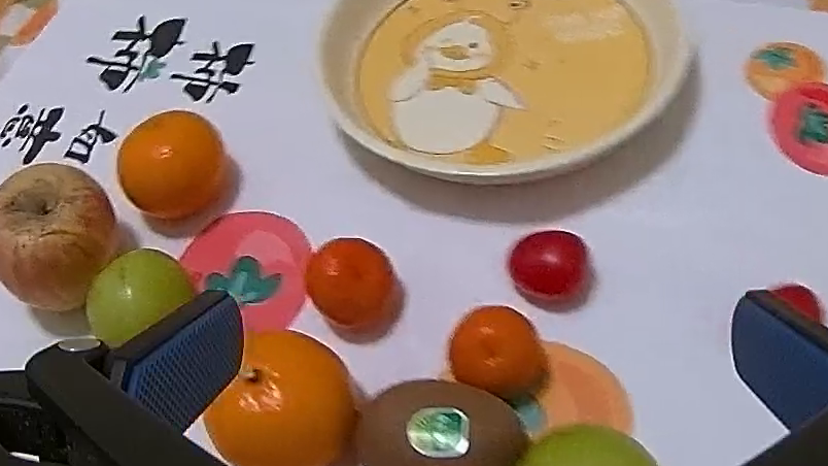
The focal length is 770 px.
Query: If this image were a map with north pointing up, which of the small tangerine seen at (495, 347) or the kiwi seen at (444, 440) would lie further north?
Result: the small tangerine
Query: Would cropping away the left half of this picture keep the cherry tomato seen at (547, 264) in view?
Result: yes
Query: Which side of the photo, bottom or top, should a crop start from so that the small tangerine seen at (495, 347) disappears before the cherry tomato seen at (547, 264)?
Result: bottom
